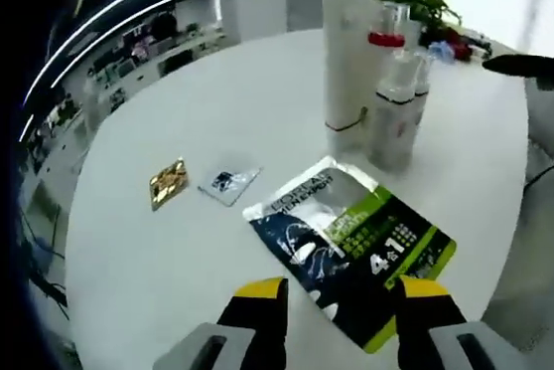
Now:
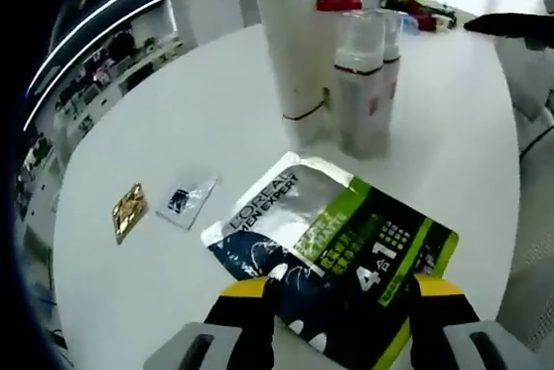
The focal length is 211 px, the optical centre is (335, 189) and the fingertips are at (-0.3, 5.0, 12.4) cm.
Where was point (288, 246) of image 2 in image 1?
[318, 229]
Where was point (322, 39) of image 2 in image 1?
[368, 67]
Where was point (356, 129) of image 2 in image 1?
[385, 147]
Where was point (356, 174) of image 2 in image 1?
[381, 183]
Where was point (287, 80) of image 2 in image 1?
[335, 98]
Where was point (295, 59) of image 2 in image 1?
[345, 81]
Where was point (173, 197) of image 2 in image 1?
[218, 177]
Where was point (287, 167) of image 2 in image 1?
[324, 168]
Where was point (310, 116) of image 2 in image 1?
[348, 129]
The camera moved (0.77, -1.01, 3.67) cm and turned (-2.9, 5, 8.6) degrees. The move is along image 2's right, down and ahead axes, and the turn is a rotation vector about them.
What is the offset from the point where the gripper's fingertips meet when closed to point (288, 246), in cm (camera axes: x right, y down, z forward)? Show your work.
In image 1: (318, 229)
Lens distortion: too large to triangulate
Depth ≈ 13.5 cm
Right of the camera ≈ -3.1 cm
Down from the camera ≈ 3.8 cm
Offset = (right, down, depth) - fingertips = (-3.1, 3.8, 13.5) - (-0.3, 5.0, 12.4) = (-2.8, -1.2, 1.1) cm
Would the fingertips close on that exact spot? maybe
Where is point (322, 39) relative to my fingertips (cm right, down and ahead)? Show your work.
In image 1: (368, 67)
Lens distortion: too large to triangulate
Depth ≈ 13.2 cm
Right of the camera ≈ -1.0 cm
Down from the camera ≈ -11.5 cm
Offset = (right, down, depth) - fingertips = (-1.0, -11.5, 13.2) - (-0.3, 5.0, 12.4) = (-0.7, -16.5, 0.8) cm
Would the fingertips close on that exact spot? no
